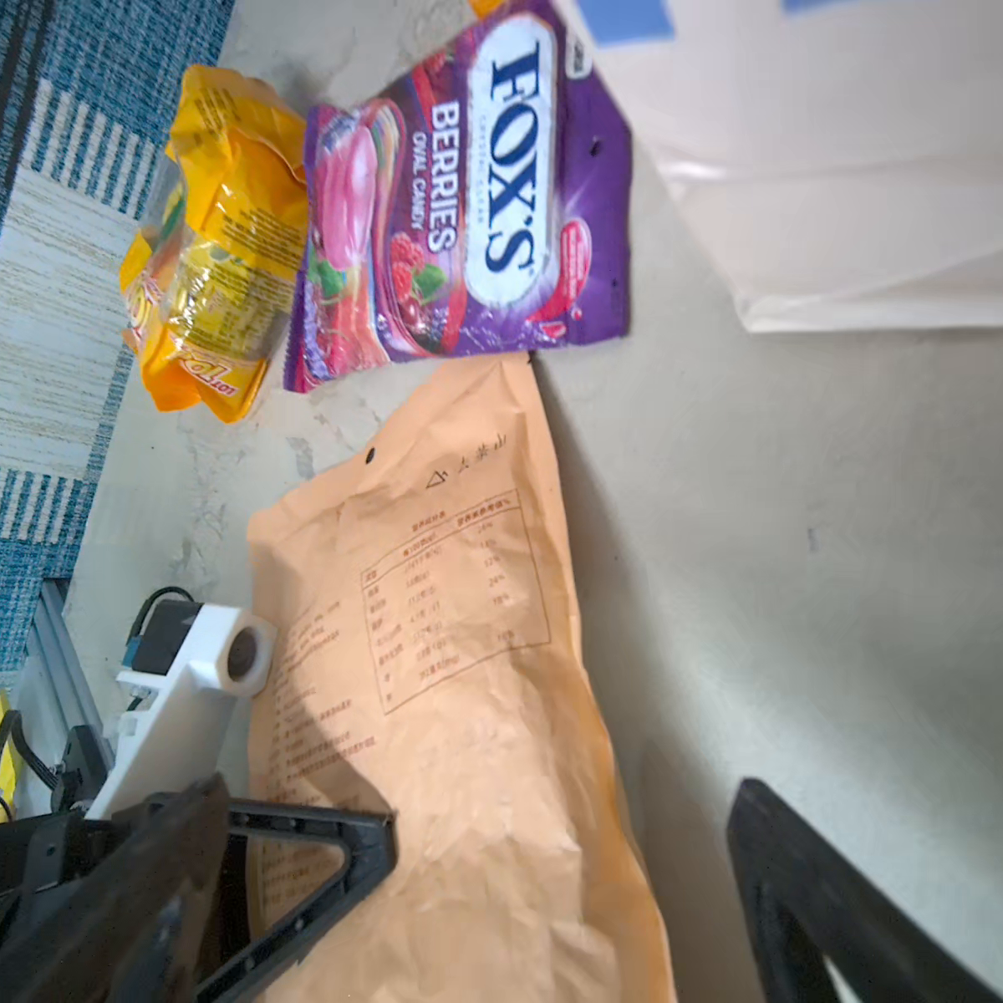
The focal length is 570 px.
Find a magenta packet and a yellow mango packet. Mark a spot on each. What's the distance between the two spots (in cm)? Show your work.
Magenta packet: pixel (471, 175), depth ≈ 21.0 cm
Yellow mango packet: pixel (215, 252), depth ≈ 28.3 cm
Gap across the image ≈ 12.9 cm
Depth gap = 28.3 - 21.0 = 7.3 cm
Total distance = √(gap across the image² + depth gap²) = √(12.9² + 7.3²) = 14.8 cm
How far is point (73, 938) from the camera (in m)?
0.06
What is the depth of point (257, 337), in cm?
31.8
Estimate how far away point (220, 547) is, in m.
0.35
